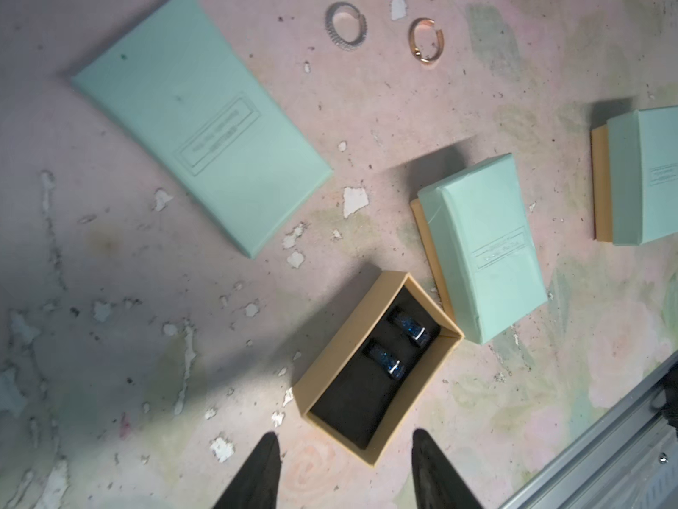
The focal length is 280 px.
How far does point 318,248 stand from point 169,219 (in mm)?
65

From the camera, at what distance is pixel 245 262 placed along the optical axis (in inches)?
5.15

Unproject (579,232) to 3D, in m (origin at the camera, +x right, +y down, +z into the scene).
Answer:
(0.177, -0.014, 0.206)

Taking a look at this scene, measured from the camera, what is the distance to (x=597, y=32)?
201 millimetres

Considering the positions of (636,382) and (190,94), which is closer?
(190,94)

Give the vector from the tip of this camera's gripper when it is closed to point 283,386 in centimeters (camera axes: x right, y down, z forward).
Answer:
(-3.0, 0.5, 4.6)

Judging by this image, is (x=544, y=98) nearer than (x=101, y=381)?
No

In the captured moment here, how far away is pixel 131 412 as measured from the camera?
117mm

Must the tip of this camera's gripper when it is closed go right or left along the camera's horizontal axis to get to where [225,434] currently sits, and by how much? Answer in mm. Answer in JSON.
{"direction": "left", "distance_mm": 55}

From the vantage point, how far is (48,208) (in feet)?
0.35

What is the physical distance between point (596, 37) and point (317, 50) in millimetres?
202

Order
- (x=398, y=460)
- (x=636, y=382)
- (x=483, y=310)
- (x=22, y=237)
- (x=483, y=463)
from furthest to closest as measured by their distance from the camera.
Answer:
(x=636, y=382)
(x=483, y=463)
(x=398, y=460)
(x=483, y=310)
(x=22, y=237)

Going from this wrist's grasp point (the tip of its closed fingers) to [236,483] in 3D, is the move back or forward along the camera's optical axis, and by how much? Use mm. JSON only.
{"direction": "back", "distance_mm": 24}

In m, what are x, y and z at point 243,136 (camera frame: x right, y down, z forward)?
(-0.037, -0.042, 0.114)

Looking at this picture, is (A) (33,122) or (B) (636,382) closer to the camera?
(A) (33,122)

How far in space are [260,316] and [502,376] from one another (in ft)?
0.54

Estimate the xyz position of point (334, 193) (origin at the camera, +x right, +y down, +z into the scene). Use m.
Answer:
(-0.002, -0.028, 0.143)

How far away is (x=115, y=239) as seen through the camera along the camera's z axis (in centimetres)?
11.5

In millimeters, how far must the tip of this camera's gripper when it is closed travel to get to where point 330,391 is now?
45

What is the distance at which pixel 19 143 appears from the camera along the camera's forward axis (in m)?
0.10

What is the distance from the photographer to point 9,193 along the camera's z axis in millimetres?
104

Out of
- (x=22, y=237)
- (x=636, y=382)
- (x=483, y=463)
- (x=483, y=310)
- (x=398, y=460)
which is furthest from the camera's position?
(x=636, y=382)

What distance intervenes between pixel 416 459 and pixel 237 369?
0.09m

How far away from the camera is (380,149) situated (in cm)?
15.1

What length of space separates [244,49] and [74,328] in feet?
0.41

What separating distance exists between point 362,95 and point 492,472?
239 millimetres

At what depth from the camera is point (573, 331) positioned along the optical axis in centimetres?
20.8
